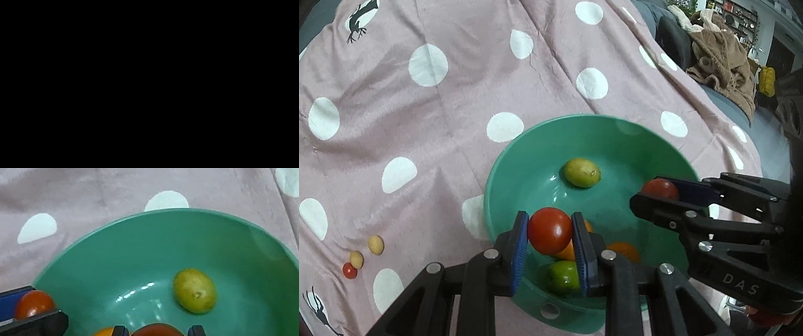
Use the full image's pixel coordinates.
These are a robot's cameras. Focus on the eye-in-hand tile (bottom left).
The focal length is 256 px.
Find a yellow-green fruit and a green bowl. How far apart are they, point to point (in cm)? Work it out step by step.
Yellow-green fruit: pixel (194, 290), depth: about 21.6 cm
Green bowl: pixel (297, 282), depth: about 14.6 cm
Offset across the image: about 5.9 cm
Depth offset = 21.6 - 14.6 = 7.0 cm
Straight-line distance = sqrt(offset across the image^2 + depth offset^2) = sqrt(5.9^2 + 7.0^2) = 9.2 cm
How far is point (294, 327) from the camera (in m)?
0.15
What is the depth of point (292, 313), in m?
0.15
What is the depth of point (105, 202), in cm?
38.2
